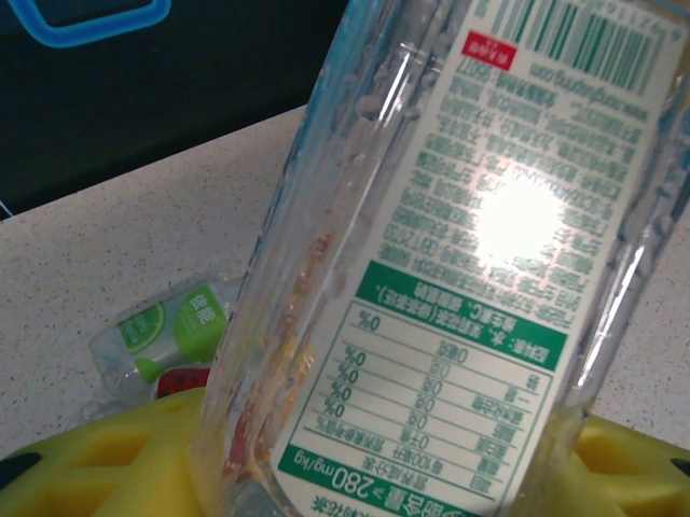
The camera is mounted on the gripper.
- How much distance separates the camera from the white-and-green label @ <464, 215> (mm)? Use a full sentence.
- Measured from the camera, the white-and-green label @ <464, 215> is 53 millimetres away.
